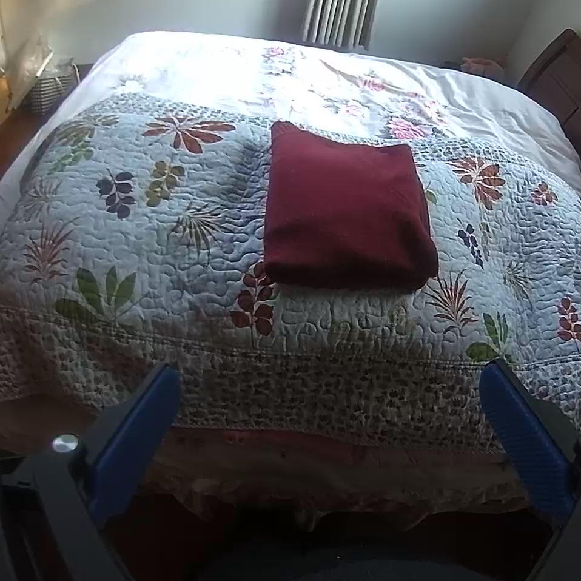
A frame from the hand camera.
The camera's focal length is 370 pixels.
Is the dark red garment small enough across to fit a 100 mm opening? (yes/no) No
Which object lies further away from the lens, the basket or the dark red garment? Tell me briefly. Probably the basket.
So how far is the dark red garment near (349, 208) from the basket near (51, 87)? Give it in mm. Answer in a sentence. I get 2375 mm.
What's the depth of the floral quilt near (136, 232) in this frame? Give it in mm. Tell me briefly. Around 498 mm.
